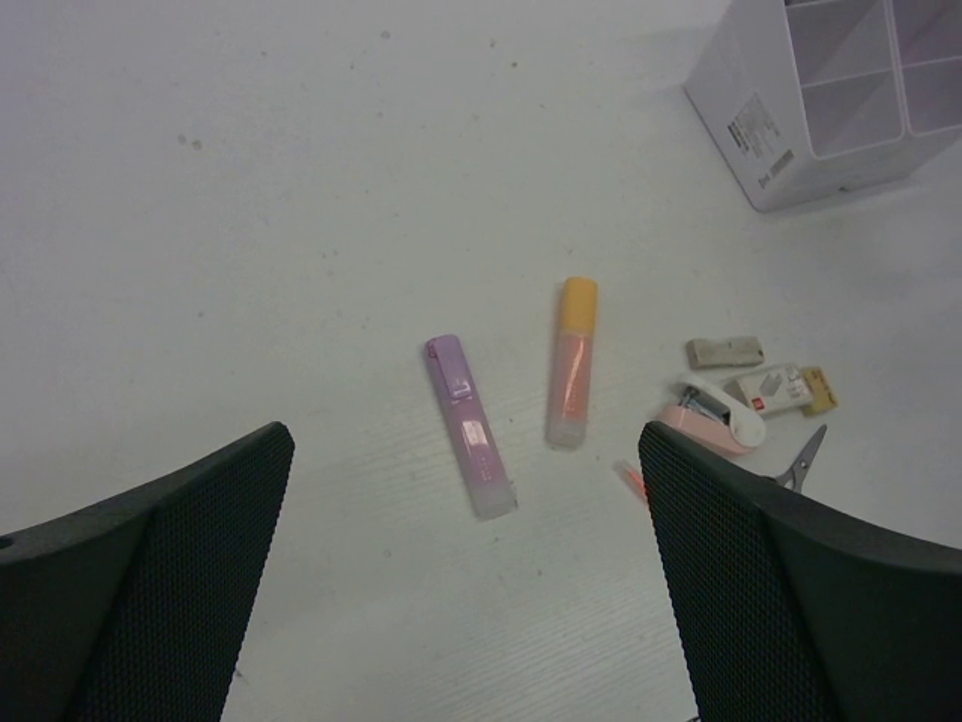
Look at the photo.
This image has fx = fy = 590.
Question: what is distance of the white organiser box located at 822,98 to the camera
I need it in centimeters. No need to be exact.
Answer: 43 cm

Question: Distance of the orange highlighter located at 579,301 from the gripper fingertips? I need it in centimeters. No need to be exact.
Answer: 27 cm

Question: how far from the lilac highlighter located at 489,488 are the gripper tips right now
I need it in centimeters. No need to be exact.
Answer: 21 cm

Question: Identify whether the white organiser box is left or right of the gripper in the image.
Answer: right

